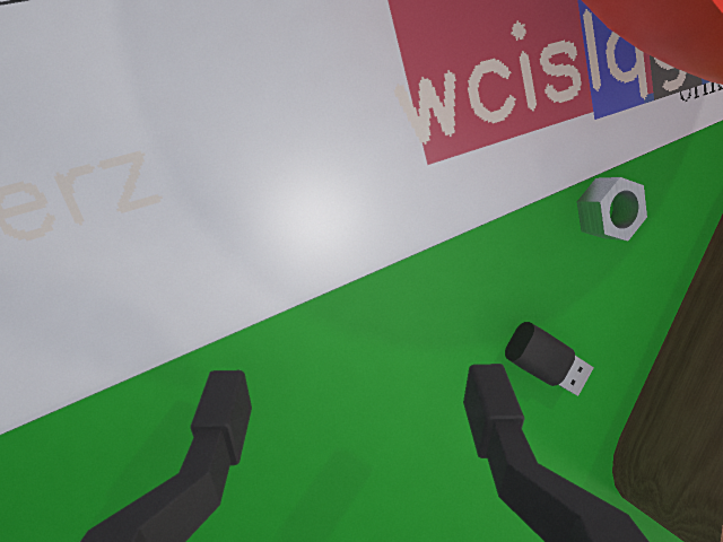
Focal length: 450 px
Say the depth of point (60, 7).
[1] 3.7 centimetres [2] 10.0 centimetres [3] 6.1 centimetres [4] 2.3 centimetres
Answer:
2
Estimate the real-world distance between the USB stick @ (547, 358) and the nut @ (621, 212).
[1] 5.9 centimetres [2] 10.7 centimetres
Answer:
1
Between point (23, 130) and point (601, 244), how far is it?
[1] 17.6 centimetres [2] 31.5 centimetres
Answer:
1
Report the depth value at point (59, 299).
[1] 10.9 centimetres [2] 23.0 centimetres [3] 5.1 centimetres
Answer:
1
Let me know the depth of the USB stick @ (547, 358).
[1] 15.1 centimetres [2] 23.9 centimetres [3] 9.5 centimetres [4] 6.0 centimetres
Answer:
1
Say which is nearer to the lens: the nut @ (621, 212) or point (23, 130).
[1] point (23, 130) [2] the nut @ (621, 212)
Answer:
1
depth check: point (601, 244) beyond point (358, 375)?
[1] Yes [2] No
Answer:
1
